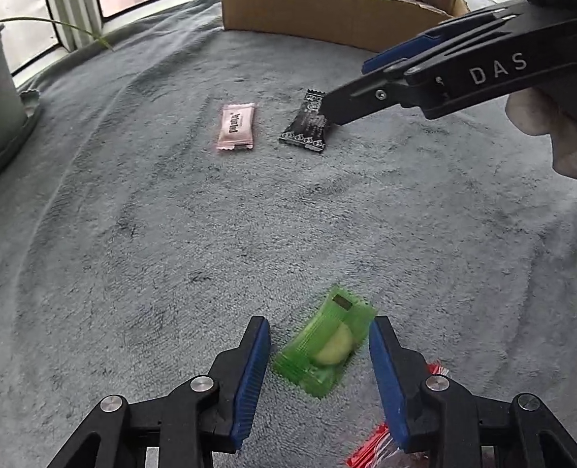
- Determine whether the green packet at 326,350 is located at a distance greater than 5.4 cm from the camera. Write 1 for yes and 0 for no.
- 1
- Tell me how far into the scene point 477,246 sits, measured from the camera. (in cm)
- 15 cm
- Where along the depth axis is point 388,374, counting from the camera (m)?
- 0.08 m
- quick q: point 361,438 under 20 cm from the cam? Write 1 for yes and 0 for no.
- 1
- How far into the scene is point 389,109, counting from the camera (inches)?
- 8 in
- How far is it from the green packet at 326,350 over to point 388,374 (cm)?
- 4 cm
